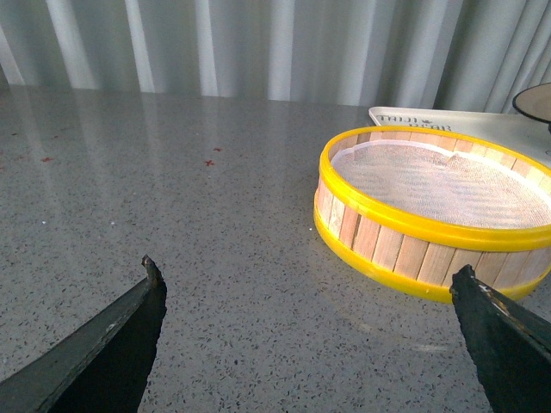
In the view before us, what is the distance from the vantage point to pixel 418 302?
0.868 ft

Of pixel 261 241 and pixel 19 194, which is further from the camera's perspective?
pixel 19 194

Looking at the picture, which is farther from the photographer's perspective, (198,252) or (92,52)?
(92,52)

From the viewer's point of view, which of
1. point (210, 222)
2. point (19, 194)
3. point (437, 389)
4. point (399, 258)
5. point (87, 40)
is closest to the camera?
point (437, 389)

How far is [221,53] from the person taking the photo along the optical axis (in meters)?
0.69

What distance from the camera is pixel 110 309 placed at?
0.261ft

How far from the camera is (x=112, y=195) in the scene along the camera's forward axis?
380 millimetres

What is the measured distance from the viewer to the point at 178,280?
273 mm

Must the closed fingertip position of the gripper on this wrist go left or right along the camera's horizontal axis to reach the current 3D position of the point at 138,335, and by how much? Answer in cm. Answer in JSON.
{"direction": "left", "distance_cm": 4.3}

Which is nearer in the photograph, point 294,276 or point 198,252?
point 294,276

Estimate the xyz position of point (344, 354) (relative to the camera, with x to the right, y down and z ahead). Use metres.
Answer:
(0.045, 0.093, 0.222)

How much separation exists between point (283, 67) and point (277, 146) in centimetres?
27.0

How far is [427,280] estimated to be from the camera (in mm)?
261

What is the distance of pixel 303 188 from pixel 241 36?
1.459 feet

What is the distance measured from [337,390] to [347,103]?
0.66 metres

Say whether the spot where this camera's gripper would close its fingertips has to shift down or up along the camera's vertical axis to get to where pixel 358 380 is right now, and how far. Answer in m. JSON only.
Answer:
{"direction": "down", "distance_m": 0.084}

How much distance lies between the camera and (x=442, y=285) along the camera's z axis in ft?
0.85

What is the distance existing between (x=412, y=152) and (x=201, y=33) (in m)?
0.49

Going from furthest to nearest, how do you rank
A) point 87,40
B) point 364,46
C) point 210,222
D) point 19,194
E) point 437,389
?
1. point 87,40
2. point 364,46
3. point 19,194
4. point 210,222
5. point 437,389

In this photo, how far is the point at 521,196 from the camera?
347 millimetres

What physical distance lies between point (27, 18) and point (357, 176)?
2.563 ft

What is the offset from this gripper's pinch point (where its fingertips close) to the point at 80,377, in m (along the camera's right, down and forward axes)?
(-0.046, 0.012, -0.040)

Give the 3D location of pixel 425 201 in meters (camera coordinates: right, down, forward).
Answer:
(0.151, -0.010, 0.342)

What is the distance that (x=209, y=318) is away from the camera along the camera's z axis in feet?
0.79

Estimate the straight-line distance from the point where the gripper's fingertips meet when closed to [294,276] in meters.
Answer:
0.18

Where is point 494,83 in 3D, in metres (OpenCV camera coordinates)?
(0.455, -0.266, 0.703)

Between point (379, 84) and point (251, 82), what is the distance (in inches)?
10.78
